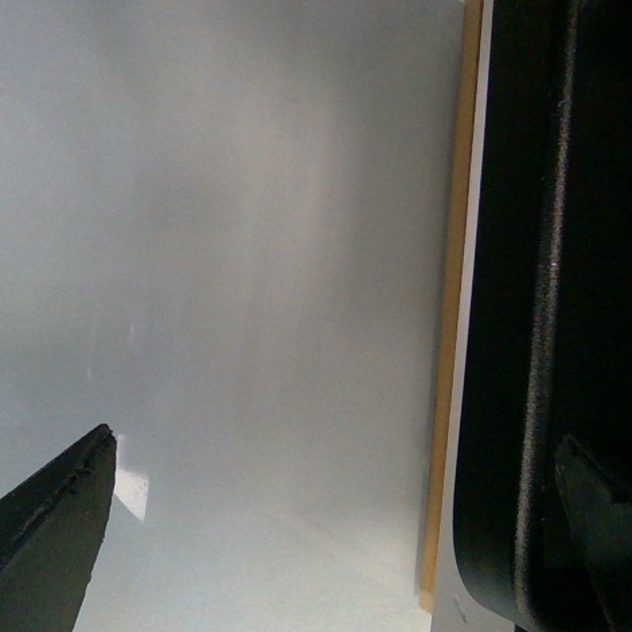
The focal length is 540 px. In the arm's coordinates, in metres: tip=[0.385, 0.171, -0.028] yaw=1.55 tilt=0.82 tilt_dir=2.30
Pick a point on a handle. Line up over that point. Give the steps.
Handle: at (547, 338)
Where the gripper would land: (104, 385)
Error right in the image ≈ 0.017 m
Error up in the image ≈ 0.021 m
Image right, in the arm's axes = (cos(yaw), sin(yaw)) = (cos(1.55), sin(1.55)) = (0.021, 1.000)
Image up, in the arm's axes = (-sin(yaw), cos(yaw)) = (-1.000, 0.021)
Move = error right × image right + error up × image up = 0.017 × (0.021, 1.000) + 0.021 × (-1.000, 0.021) = (-0.021, 0.017) m
Goal = tip + move = (0.385, 0.171) + (-0.021, 0.017) = (0.364, 0.188) m
Distance to move = √((-0.021)² + 0.017²) = 0.027 m
Lined up before moving (within 0.02 m)? 0.027 ≥ 0.02, so no
